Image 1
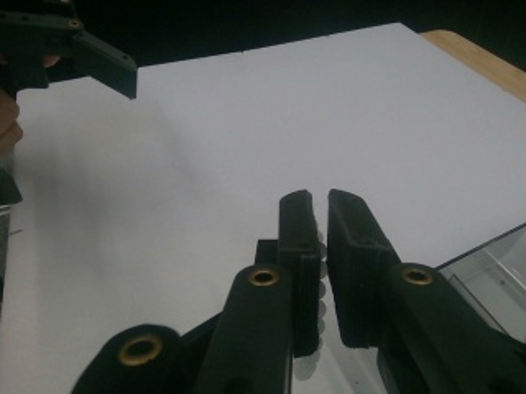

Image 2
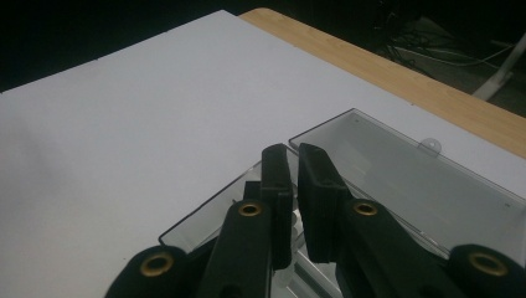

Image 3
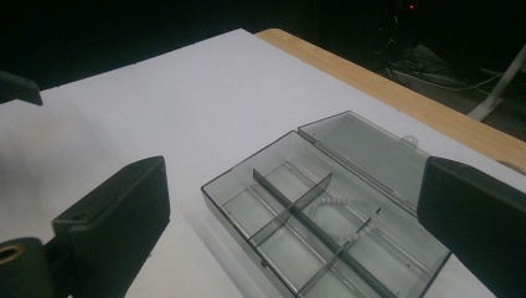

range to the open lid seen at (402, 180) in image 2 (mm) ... 257
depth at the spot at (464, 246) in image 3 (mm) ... 74
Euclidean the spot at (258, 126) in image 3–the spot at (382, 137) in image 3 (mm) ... 167
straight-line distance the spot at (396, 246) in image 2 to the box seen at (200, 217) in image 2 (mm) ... 205
